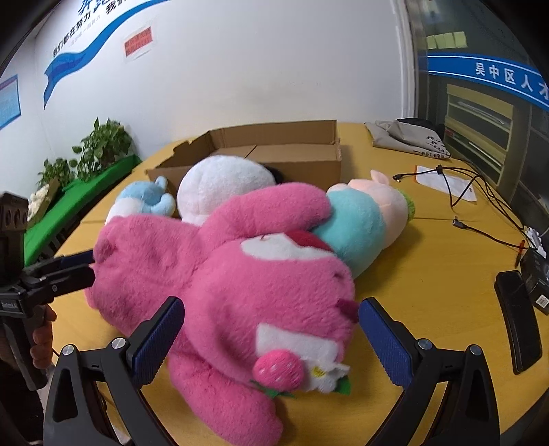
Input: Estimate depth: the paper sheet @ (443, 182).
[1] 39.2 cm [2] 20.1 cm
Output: 1
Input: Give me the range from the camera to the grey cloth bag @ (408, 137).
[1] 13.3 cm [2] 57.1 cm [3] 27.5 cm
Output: 2
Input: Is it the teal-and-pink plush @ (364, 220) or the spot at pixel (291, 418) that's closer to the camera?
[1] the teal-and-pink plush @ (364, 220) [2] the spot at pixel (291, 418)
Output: 2
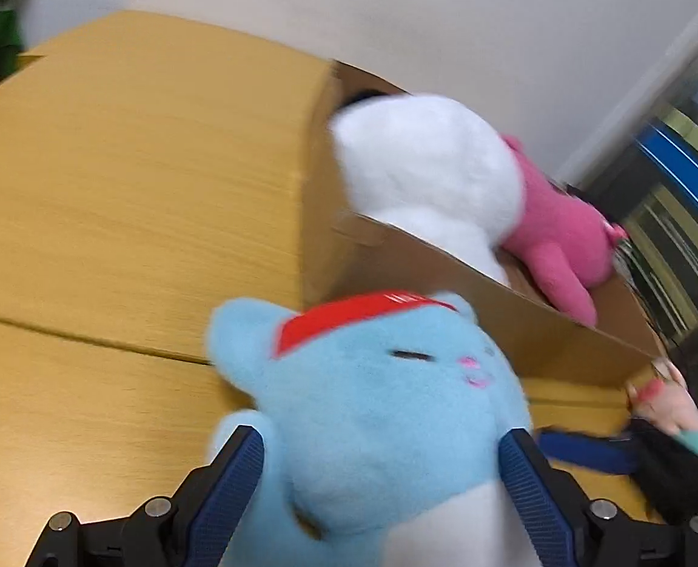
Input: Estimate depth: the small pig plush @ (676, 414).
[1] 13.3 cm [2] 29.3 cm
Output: 2
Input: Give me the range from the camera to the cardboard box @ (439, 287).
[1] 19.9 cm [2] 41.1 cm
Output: 1
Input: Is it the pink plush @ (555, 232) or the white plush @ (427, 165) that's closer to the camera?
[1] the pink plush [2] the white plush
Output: 2
